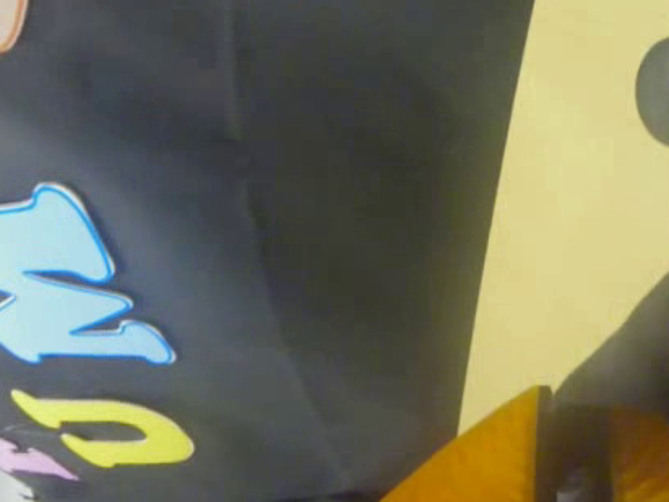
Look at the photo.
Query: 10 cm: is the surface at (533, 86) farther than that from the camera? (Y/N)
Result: Y
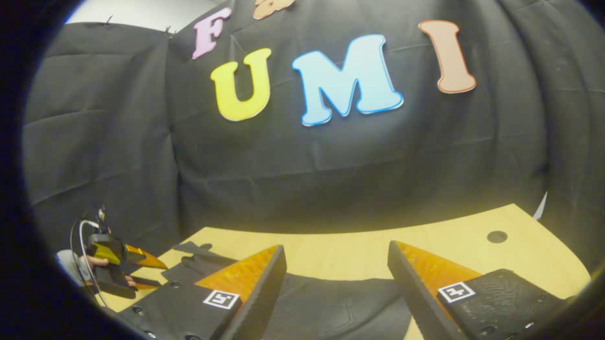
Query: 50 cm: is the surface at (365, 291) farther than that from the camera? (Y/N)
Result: N
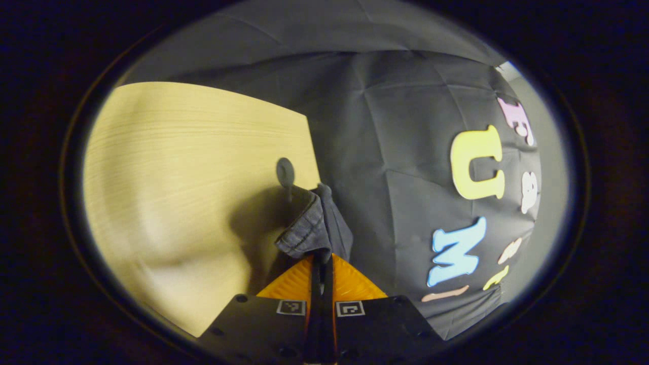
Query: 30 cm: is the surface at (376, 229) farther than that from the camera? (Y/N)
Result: Y
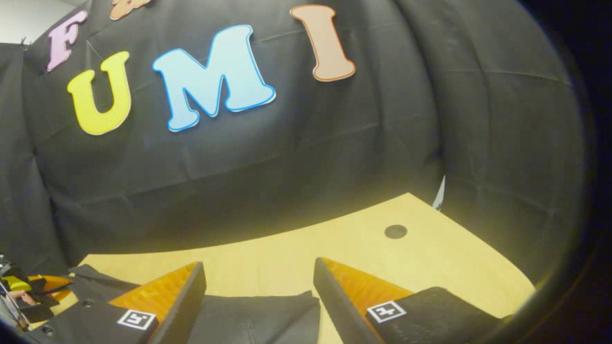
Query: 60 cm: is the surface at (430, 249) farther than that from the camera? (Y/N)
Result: N
